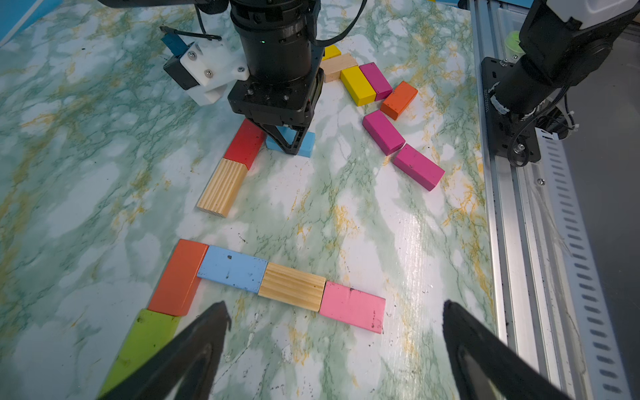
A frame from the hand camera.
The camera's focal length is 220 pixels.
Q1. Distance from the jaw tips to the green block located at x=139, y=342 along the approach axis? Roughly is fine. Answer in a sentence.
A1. The fingertips would draw even with the green block located at x=139, y=342 after a forward move of 5 centimeters.

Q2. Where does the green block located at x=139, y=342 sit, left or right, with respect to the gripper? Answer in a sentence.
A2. Relative to the gripper, the green block located at x=139, y=342 is on the left.

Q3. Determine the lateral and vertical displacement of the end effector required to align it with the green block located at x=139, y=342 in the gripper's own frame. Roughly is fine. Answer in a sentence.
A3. The sideways and vertical offset from the gripper's axis to the green block located at x=139, y=342 is 16 centimeters left and 10 centimeters down.

